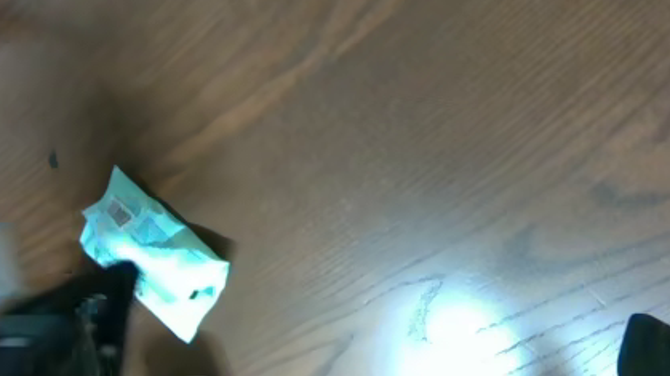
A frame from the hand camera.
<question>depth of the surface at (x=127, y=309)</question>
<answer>0.341 metres.</answer>
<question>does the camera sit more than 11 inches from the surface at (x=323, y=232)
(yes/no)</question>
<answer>Yes.</answer>
